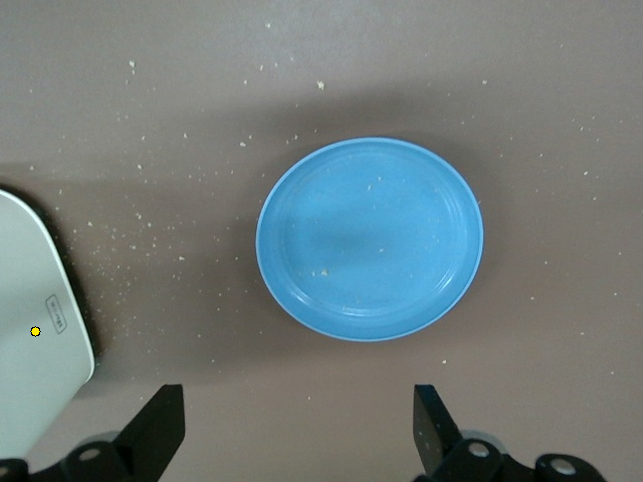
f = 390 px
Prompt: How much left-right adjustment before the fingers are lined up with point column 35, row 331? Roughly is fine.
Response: Left 0.24 meters.

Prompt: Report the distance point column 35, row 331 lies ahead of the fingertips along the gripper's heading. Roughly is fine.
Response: 0.16 meters.

